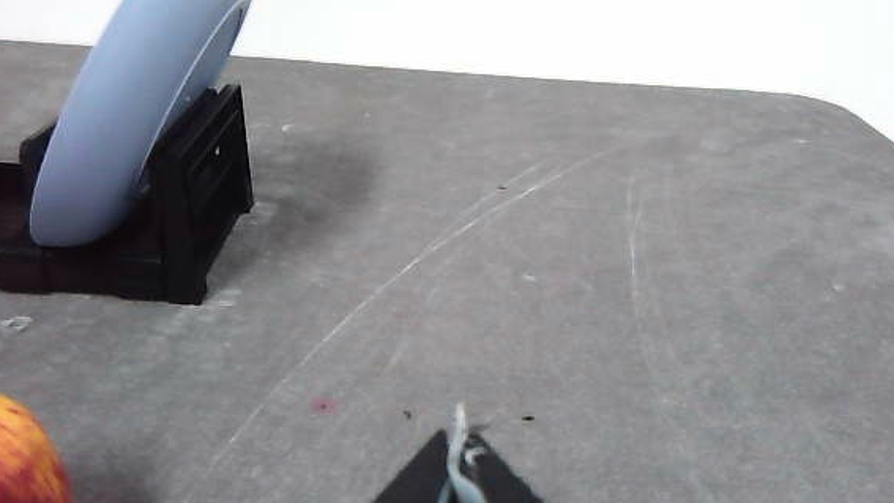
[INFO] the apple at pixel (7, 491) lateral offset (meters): left: 0.120
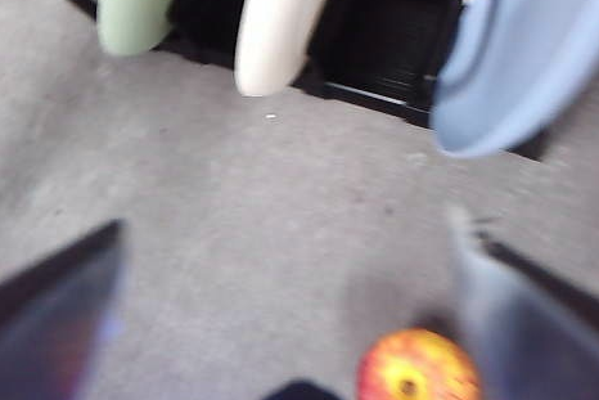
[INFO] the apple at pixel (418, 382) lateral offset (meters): right: 0.013
